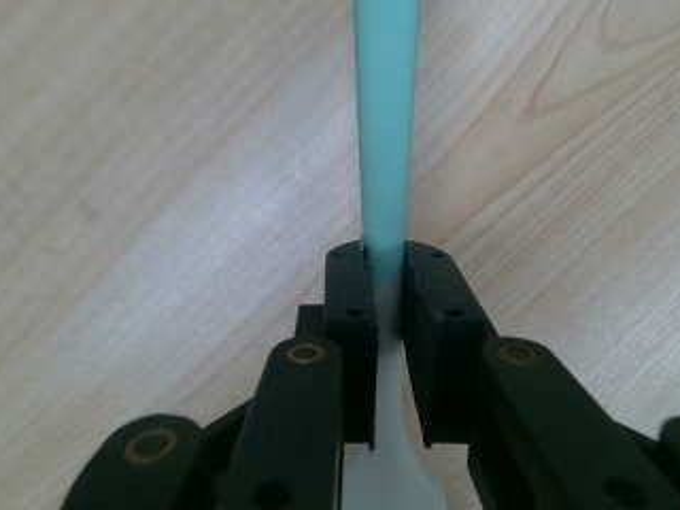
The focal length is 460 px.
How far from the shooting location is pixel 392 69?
0.253 ft

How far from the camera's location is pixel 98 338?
0.141 m

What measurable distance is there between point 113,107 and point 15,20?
0.132ft

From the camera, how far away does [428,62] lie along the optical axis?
0.437 ft

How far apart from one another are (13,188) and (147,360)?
67mm

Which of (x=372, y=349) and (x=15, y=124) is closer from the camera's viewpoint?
(x=372, y=349)

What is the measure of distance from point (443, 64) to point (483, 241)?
0.171 ft

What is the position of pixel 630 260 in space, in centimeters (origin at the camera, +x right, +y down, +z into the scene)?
(8.3, 0.2, 13.2)

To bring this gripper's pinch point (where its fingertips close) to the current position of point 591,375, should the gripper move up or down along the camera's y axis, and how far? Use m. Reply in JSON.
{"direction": "down", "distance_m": 0.027}

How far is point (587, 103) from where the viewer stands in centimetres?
13.1

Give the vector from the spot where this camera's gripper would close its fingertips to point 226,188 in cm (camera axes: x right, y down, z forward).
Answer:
(-4.3, -2.7, 2.3)

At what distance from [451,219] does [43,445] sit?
144 millimetres

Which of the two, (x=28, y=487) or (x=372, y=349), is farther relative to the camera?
(x=28, y=487)

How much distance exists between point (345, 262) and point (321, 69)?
67 millimetres

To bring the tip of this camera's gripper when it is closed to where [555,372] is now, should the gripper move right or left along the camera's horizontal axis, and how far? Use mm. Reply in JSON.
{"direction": "right", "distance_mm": 22}

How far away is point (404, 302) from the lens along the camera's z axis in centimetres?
10.2

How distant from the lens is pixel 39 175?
5.50 inches

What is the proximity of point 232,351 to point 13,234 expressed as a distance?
0.077 metres

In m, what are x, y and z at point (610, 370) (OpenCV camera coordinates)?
(0.078, 0.034, 0.133)

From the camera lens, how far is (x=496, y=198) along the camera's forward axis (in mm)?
133

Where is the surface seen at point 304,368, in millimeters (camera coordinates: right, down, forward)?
(-5, 17, 69)

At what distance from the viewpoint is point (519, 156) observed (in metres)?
0.132

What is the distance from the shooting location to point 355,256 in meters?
0.100

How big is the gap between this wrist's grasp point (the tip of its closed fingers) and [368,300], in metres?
0.031
